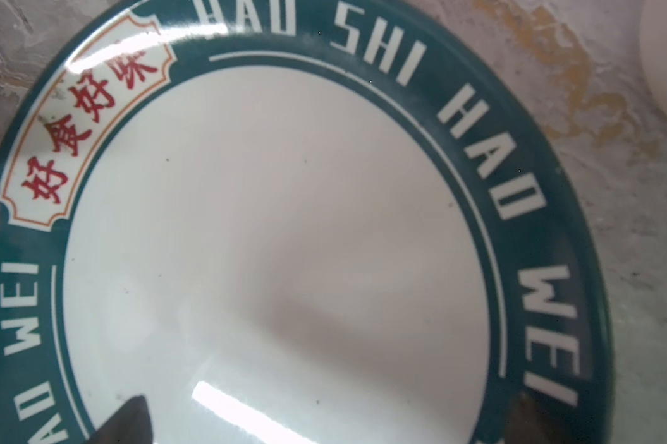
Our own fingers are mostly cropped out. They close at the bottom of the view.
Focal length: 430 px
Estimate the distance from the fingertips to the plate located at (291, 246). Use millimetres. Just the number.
43
